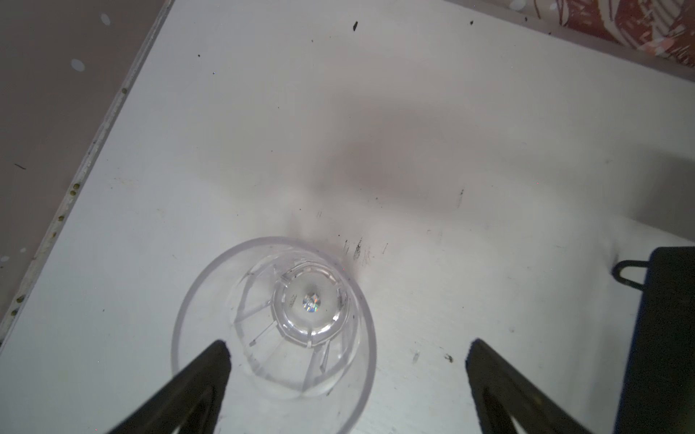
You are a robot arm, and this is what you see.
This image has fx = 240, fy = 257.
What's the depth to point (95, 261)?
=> Looks like 0.199 m.
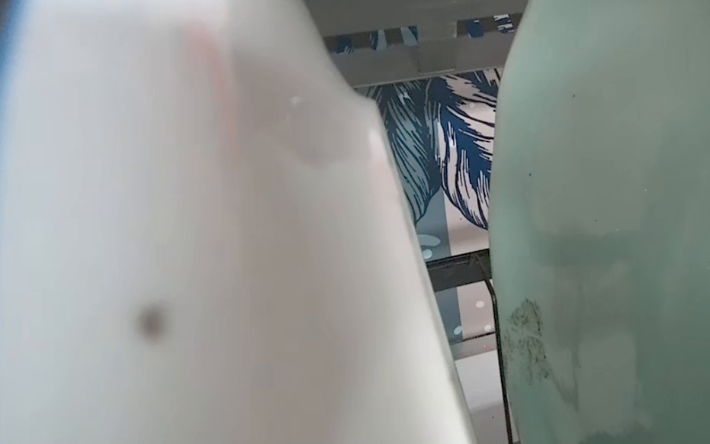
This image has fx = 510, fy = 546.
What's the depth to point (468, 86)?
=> Looks like 0.387 m.
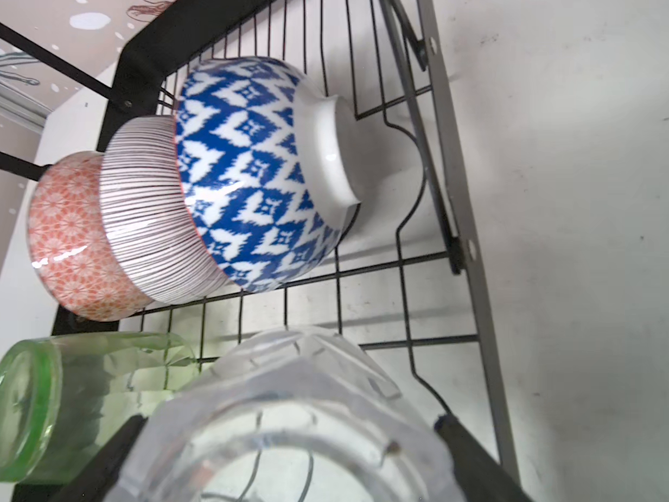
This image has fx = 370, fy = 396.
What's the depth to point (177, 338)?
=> Looks like 0.244 m.
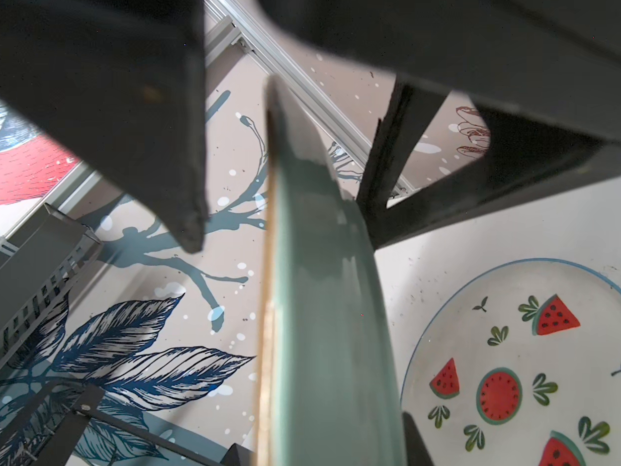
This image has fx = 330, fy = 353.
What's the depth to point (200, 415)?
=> Looks like 0.606 m.
